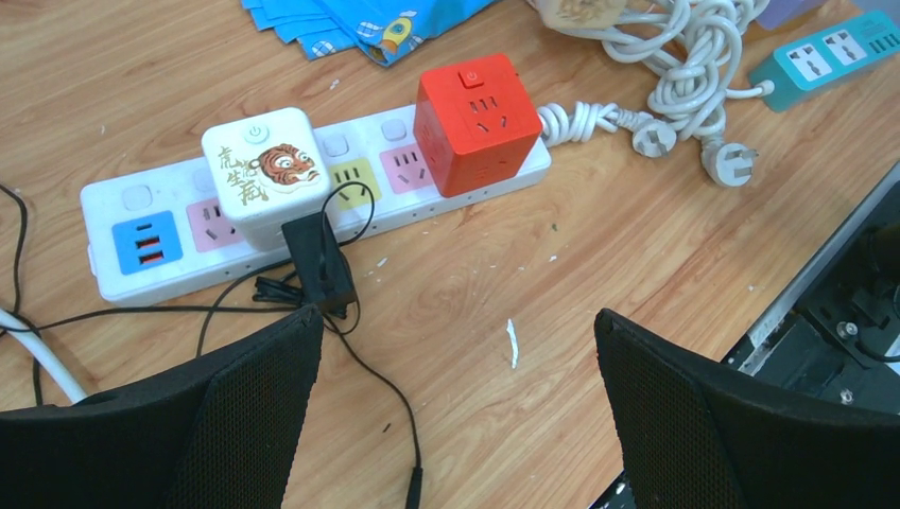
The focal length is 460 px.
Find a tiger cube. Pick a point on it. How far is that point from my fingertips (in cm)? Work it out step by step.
Where the fingertips would meet: at (455, 316), depth ~ 14.9 cm
Tiger cube: at (260, 148), depth ~ 23.8 cm
Ahead = object depth - fingertip depth = 23.8 - 14.9 = 8.9 cm
Right of the fingertips ~ -10.3 cm
Down from the fingertips ~ -7.6 cm
Distance = sqrt(ahead**2 + right**2 + down**2) = sqrt(8.9**2 + (-10.3)**2 + (-7.6)**2) = 15.6 cm
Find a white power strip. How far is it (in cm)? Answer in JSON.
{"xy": [163, 196], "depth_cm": 28.3}
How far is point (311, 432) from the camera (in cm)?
28.1
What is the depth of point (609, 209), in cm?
36.4
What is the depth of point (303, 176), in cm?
23.8
